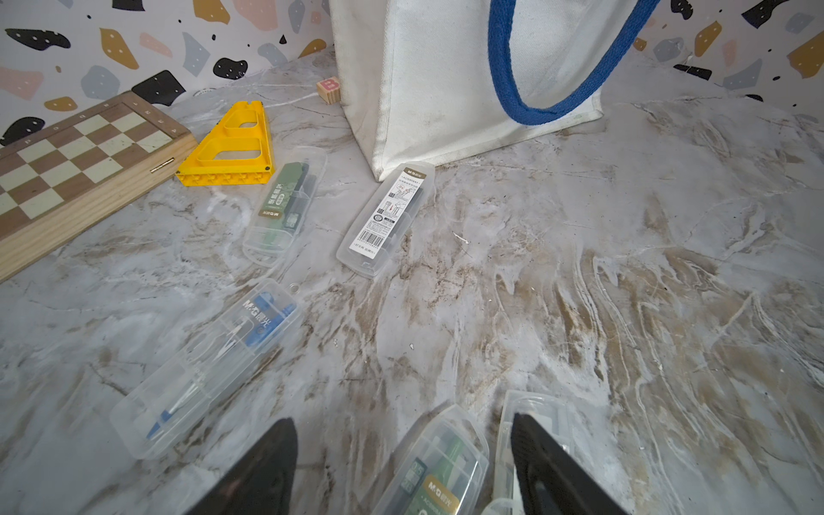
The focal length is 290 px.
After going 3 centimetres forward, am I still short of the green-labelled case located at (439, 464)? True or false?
True
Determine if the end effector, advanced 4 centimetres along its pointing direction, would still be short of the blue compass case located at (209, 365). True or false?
True
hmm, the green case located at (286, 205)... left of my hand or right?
Left
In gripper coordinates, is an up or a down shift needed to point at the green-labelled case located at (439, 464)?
Down
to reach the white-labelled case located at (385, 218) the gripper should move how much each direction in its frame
Left 1.9 centimetres; up 0.7 centimetres; forward 19.1 centimetres
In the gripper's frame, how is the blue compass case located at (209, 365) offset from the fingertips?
Left 13.8 centimetres; down 6.0 centimetres; forward 9.0 centimetres
